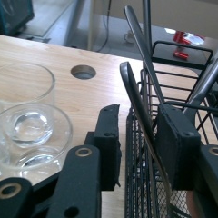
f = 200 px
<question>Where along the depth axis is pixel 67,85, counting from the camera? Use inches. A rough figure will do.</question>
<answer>That's 14 in.</answer>
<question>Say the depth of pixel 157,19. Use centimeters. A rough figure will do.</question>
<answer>About 146 cm.</answer>
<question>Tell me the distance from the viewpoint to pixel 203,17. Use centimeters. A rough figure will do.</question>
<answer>It's 140 cm away.</answer>
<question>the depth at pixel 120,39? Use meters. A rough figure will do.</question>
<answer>Roughly 1.97 m from the viewpoint.</answer>
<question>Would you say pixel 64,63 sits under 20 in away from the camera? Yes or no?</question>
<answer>yes</answer>
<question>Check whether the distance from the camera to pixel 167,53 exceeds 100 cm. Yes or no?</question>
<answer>yes</answer>
